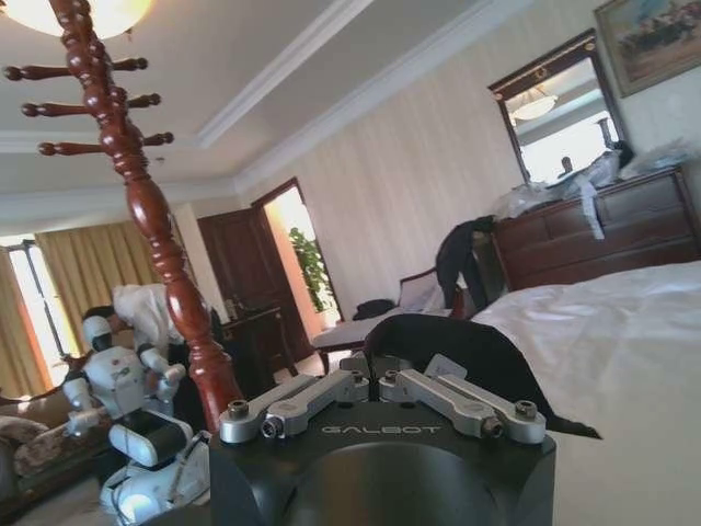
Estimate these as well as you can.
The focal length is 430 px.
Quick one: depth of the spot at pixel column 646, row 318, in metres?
0.916 m
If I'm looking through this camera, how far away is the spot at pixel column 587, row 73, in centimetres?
291.0 cm
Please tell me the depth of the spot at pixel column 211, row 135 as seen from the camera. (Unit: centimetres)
405.2 cm
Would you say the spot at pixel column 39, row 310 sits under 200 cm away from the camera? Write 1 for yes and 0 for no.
0
